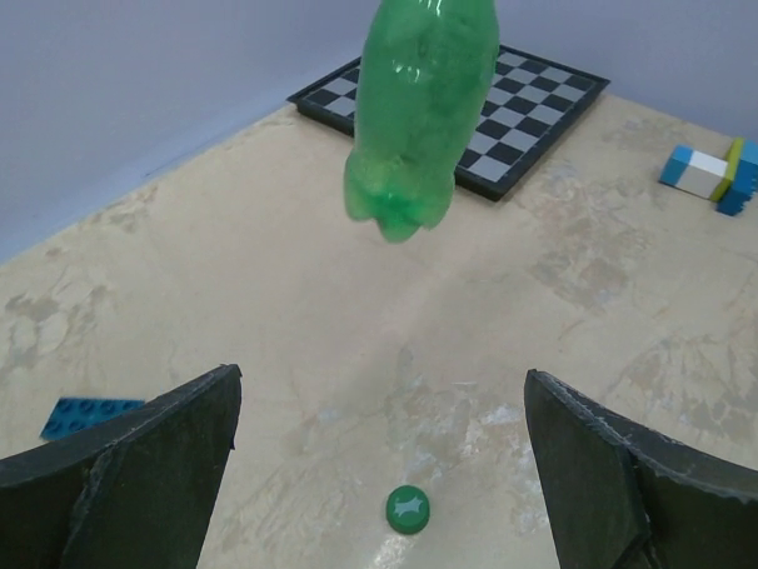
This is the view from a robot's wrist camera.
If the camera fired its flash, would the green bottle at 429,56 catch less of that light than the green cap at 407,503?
no

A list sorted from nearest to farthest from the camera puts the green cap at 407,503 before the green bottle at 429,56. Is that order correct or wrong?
wrong

